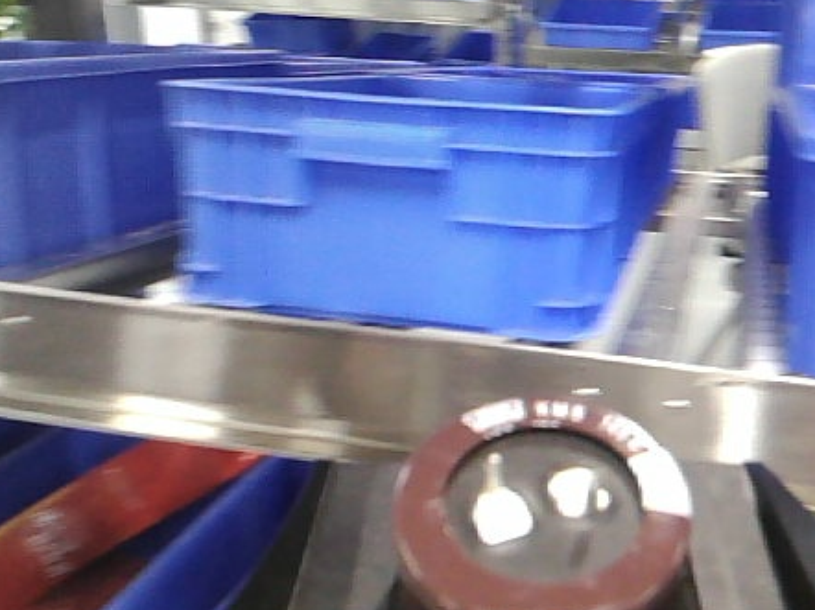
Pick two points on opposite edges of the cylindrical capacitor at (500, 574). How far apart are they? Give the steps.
Physical span ~ 2.6 cm
Opposite edges: (401, 574), (681, 574)
Span in the image = 681 - 401 = 280 px
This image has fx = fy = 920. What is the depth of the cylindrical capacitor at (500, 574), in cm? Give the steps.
Depth = focal length * physical span / span in the image = 920 * 2.6 / 280 = 8.5 cm
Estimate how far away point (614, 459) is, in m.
0.10
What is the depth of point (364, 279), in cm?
63.6
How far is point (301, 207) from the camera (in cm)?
63.2
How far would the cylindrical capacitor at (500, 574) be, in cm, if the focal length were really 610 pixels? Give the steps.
Depth = focal length * physical span / span in the image = 610 * 2.6 / 280 = 5.7 cm
